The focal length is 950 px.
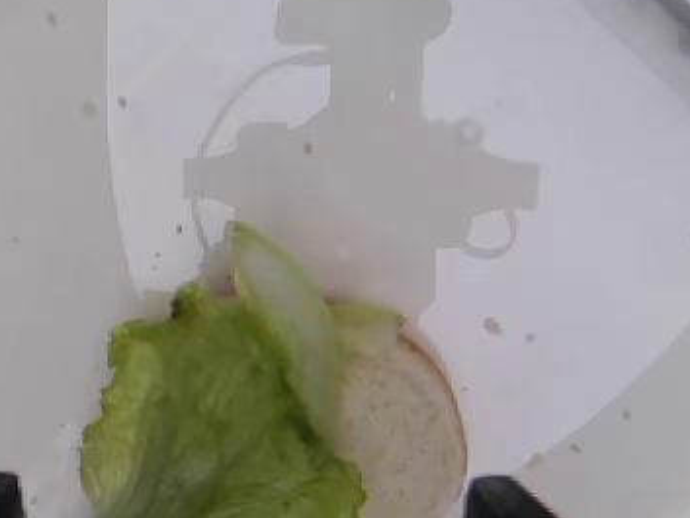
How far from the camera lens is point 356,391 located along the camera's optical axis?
239mm

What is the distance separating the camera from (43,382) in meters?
0.256

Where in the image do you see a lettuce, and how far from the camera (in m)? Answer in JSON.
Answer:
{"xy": [212, 509], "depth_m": 0.228}

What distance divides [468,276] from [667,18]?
0.245 feet

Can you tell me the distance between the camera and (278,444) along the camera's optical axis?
226 mm

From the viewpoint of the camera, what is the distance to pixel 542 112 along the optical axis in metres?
0.237

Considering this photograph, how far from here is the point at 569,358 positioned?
0.252 metres

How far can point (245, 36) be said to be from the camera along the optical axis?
9.19 inches

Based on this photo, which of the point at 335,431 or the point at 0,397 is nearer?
the point at 335,431

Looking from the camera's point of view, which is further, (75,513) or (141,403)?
(75,513)

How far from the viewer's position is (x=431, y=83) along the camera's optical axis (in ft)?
0.772

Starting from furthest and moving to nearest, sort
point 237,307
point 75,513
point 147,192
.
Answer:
point 75,513 > point 147,192 > point 237,307

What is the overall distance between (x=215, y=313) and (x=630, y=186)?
0.105 meters

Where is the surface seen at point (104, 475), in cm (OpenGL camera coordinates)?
(-6.1, -5.5, -23.8)

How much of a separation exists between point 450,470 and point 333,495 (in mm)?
33

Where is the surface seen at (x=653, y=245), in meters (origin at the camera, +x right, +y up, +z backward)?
(0.075, 0.003, -0.244)

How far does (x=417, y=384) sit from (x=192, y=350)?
0.057 metres

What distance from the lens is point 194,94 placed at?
0.778 feet
